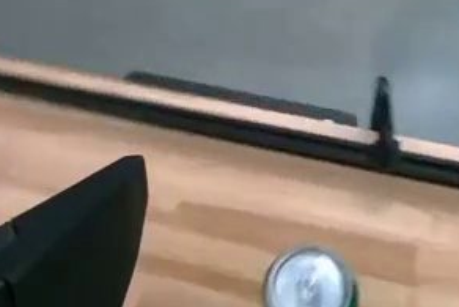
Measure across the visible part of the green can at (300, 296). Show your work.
True size ≈ 6.1 cm
Opposite edges: (263, 296), (357, 296)
Size in pixels = 357 - 263 = 94 px
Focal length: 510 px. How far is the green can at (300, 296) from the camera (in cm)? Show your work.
Distance = focal length · true size / size in pixels = 510 · 6.1 / 94 = 33.1 cm
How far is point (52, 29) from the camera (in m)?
1.742
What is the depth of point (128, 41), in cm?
168.5
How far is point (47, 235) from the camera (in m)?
0.069
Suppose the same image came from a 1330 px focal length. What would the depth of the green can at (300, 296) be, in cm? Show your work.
Distance = focal length · true size / size in pixels = 1330 · 6.1 / 94 = 86.3 cm
